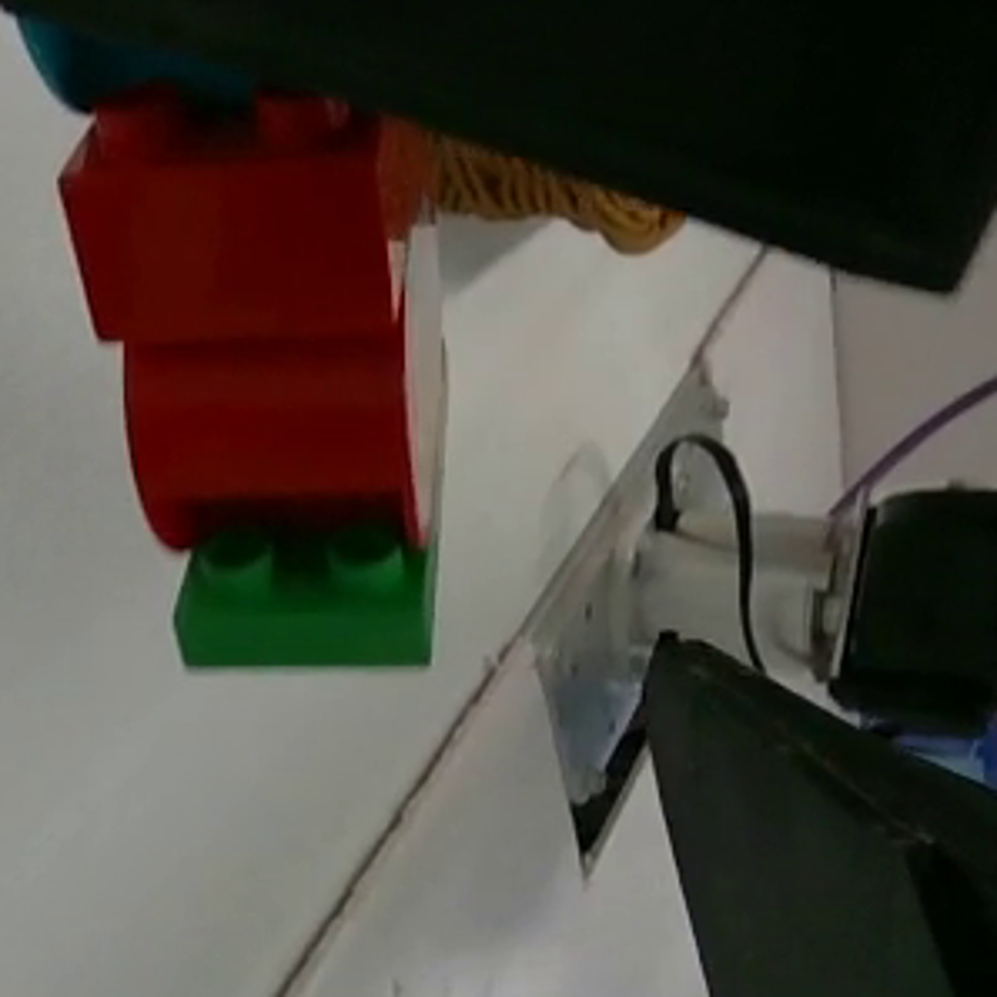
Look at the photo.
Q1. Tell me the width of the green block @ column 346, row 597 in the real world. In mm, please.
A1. Best guess: 16 mm.

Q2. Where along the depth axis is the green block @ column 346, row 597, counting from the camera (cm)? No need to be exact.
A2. It's 15 cm away.

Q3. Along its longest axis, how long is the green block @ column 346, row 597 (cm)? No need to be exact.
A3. Around 3 cm, longest side.

